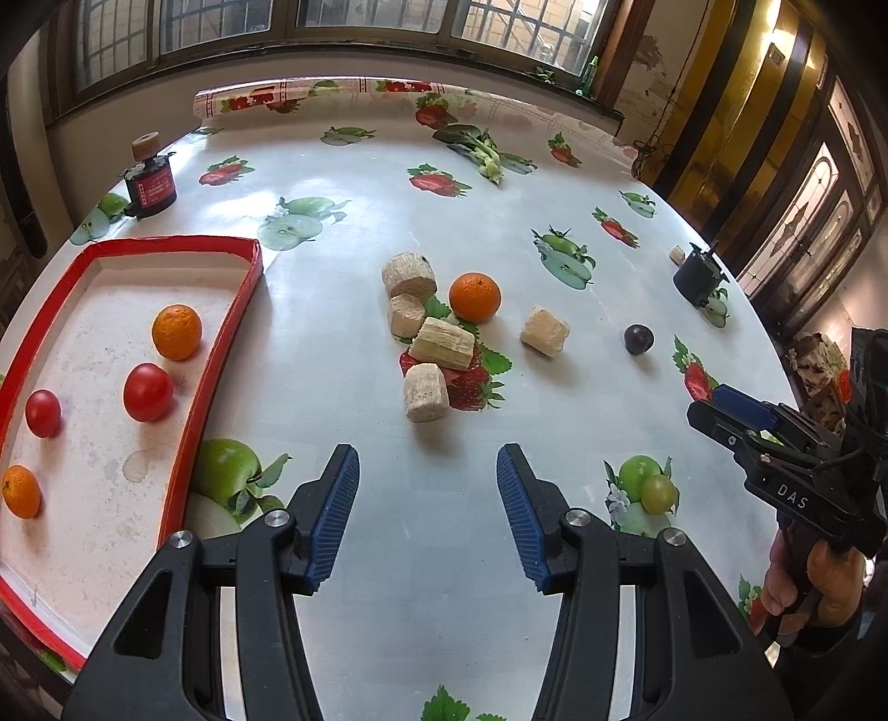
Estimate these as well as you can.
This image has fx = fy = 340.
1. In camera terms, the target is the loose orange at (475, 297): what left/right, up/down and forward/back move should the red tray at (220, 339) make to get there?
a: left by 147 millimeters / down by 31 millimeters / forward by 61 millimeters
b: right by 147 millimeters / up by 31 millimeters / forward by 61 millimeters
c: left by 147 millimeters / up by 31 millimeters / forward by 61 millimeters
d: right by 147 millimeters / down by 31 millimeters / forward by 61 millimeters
b: right by 147 millimeters / up by 31 millimeters / forward by 61 millimeters
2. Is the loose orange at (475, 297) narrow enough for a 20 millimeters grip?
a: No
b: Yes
a: No
